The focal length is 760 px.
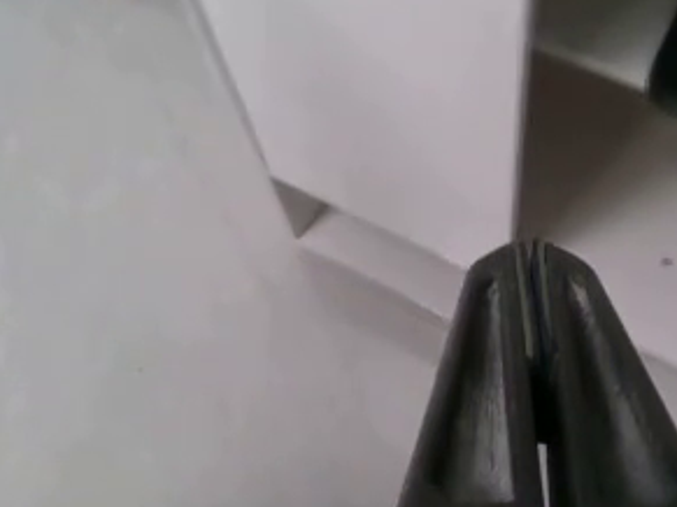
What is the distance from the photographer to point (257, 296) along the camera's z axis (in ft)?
3.190

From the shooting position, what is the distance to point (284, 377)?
2.983ft

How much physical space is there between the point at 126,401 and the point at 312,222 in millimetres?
305

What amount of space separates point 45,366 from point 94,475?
0.521 ft

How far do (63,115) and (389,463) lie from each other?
70.6 centimetres

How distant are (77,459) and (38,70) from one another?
616 millimetres

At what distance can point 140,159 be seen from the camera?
44.04 inches

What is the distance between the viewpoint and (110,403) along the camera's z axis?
94.0 centimetres

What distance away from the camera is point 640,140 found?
2.626 ft

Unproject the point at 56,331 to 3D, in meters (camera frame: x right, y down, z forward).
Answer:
(-0.339, 0.098, 1.004)

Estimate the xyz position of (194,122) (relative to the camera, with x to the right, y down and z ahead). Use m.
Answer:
(-0.195, -0.182, 1.133)

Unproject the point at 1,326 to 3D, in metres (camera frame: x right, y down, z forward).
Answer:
(-0.409, 0.094, 1.023)

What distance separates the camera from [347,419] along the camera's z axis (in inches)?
34.20

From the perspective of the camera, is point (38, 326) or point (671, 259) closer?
point (671, 259)

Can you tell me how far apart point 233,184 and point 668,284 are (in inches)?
23.28

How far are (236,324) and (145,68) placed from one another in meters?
0.452

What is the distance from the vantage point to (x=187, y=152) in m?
1.107

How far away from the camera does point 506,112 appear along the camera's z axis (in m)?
0.473

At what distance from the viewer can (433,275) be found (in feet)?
2.903

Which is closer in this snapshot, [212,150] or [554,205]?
[554,205]
